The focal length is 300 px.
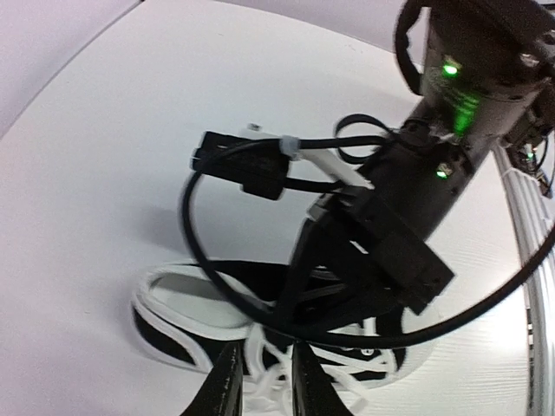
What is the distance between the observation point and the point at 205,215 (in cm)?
26.2

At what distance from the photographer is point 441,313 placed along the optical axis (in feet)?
0.829

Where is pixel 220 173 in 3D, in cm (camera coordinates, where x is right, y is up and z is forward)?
(-2.5, 1.5, 15.1)

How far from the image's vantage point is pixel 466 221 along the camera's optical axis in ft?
1.052

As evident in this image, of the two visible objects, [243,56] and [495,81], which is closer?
[495,81]

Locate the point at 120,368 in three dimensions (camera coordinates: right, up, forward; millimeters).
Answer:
(-114, -127, 183)

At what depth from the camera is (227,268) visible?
18.5cm

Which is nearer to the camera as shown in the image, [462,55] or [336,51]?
[462,55]

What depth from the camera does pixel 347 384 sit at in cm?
17.6

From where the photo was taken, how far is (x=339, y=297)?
0.171 meters

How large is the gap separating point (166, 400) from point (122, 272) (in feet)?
0.358

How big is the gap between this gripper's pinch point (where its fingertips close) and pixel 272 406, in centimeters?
13.3

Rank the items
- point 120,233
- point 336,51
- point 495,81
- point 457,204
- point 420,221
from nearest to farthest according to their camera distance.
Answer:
point 495,81 < point 420,221 < point 120,233 < point 457,204 < point 336,51

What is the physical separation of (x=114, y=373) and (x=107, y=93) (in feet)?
1.026

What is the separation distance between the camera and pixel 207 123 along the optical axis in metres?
0.317

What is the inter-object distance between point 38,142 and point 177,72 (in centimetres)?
19.8

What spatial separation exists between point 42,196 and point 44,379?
6.77 inches

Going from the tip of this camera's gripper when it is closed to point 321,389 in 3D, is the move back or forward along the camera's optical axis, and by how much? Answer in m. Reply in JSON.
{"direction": "back", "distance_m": 0.029}

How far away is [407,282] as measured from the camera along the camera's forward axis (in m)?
0.120

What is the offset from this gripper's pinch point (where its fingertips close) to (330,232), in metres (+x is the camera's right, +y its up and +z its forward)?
(0.031, 0.038, 0.052)

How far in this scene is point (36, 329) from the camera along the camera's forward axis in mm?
178

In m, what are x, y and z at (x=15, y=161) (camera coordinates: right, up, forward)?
(-0.285, 0.047, 0.246)

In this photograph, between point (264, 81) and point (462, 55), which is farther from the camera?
point (264, 81)

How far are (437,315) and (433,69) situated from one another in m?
0.197

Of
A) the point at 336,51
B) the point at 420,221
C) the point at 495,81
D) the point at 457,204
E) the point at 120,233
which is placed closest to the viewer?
the point at 495,81

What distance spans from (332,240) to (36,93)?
0.424 metres

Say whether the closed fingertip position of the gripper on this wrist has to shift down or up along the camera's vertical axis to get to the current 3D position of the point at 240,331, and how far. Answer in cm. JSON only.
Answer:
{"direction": "down", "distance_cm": 2.6}
